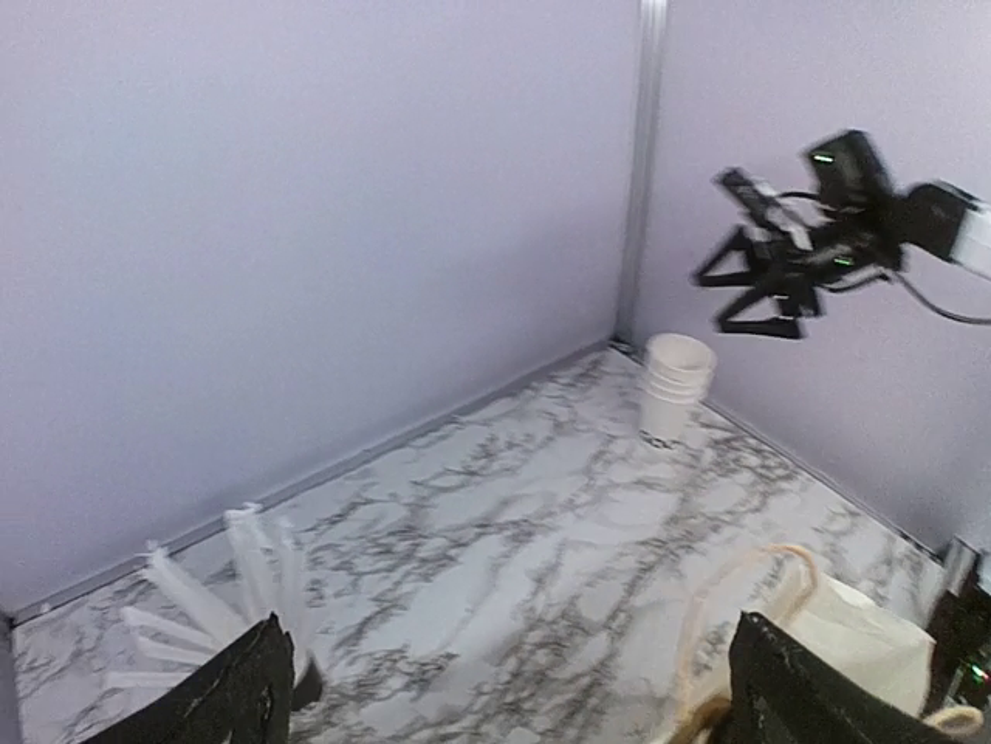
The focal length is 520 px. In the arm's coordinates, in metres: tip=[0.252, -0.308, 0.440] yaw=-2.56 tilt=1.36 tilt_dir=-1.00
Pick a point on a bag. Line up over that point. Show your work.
Bag: at (864, 642)
Where the gripper would land: below the picture
Offset right in the picture ≈ 0.246 m
Offset up in the picture ≈ 0.065 m
Picture right, in the arm's axes = (cos(yaw), sin(yaw)) = (cos(-2.56), sin(-2.56)) = (-0.836, -0.549)
Picture up, in the arm's axes = (-sin(yaw), cos(yaw)) = (0.549, -0.836)
Move = offset right * picture right + offset up * picture up = 0.246 * (-0.836, -0.549) + 0.065 * (0.549, -0.836) = (-0.170, -0.189) m
Target = tip + move = (0.252, -0.308) + (-0.170, -0.189) = (0.082, -0.497) m
Length of the move = sqrt((-0.170)^2 + (-0.189)^2) = 0.254 m
Lined up to begin with (within 0.02 m)? 0.254 >= 0.02, so no
